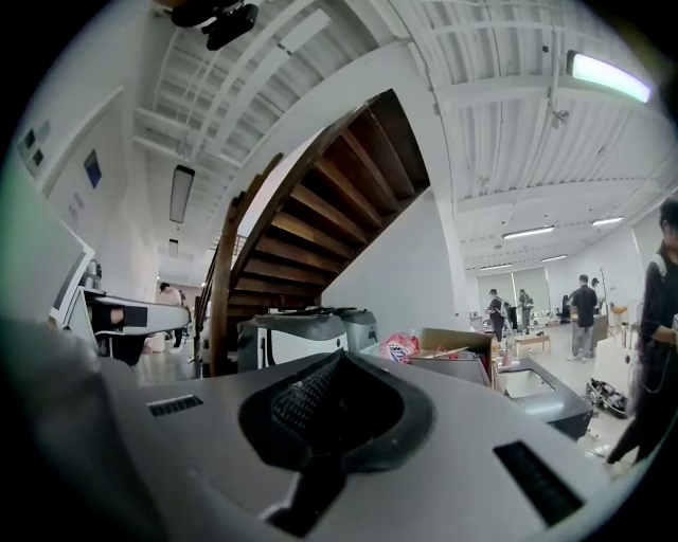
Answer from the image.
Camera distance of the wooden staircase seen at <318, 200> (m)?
1.4 m

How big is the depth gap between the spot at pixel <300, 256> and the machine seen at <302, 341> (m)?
1.0 m

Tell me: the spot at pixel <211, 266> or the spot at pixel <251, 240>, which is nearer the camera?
the spot at pixel <251, 240>

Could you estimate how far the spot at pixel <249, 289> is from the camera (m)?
1.7 m

